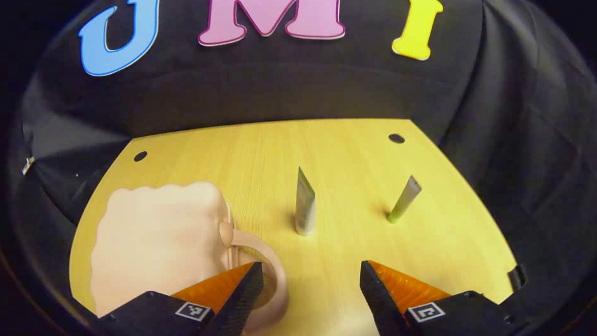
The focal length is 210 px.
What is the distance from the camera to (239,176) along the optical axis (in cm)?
46.8

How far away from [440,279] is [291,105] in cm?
63.5

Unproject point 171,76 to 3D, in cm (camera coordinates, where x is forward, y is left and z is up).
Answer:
(44.1, 36.7, 29.4)

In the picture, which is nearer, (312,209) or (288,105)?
(312,209)

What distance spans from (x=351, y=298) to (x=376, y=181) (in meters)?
0.30

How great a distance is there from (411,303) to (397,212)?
308 mm

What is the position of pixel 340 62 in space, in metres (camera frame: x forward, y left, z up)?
(0.484, -0.110, 0.333)

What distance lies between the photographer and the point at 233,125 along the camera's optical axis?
0.65 meters

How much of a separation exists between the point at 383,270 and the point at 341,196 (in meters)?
0.31

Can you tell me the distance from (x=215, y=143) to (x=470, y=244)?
0.75 metres

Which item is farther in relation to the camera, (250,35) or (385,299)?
(250,35)

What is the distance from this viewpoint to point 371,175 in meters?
0.48

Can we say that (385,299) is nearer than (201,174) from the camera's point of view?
Yes

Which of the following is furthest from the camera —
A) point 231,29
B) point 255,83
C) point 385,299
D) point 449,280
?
point 255,83

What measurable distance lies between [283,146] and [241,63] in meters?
0.29

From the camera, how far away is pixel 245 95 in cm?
54.6

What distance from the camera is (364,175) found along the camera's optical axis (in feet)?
1.55

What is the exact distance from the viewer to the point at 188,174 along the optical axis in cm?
47.3

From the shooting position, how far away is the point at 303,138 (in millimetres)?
592

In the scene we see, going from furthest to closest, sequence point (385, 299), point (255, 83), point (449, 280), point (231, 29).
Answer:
point (255, 83) → point (231, 29) → point (449, 280) → point (385, 299)

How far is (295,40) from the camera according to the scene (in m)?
0.42

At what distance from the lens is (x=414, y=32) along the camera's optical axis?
15.45 inches

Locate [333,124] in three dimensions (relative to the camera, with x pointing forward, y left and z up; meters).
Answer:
(0.660, -0.116, 0.166)
